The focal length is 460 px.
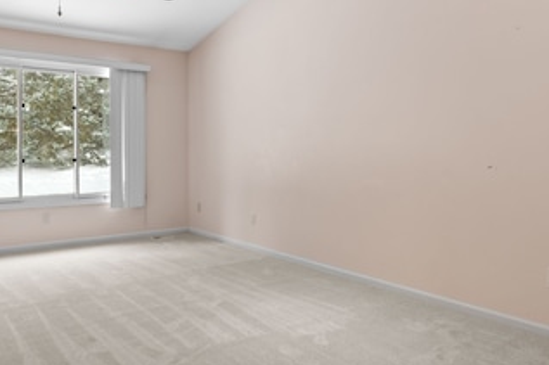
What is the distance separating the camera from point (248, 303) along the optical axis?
11.4 ft

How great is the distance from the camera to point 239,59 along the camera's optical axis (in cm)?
527

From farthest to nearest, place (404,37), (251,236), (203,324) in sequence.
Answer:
(251,236) → (404,37) → (203,324)

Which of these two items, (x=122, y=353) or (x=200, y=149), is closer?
(x=122, y=353)

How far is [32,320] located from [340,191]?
8.70 feet

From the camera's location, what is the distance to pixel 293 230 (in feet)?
15.5

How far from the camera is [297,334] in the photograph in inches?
116

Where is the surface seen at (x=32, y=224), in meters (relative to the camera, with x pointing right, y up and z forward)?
(-2.79, -0.47, 5.04)

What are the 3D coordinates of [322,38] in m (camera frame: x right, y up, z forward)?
(0.43, 1.36, 4.28)

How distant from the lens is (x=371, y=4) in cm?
383

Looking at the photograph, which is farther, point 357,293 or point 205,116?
point 205,116

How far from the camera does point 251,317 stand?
3.19 meters

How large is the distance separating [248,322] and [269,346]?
0.38 m

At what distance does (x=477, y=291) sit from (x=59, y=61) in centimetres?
470

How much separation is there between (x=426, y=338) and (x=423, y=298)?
718mm

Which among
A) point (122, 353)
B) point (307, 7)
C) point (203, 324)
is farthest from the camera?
point (307, 7)

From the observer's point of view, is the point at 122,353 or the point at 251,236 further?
the point at 251,236

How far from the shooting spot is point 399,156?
3.76 m

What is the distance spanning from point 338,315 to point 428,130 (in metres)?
1.49

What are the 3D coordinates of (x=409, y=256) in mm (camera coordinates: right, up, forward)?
(997, -541, 3746)

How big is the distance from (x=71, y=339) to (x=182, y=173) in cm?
369

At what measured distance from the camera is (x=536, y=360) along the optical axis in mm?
2721

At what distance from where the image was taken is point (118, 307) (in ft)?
10.8
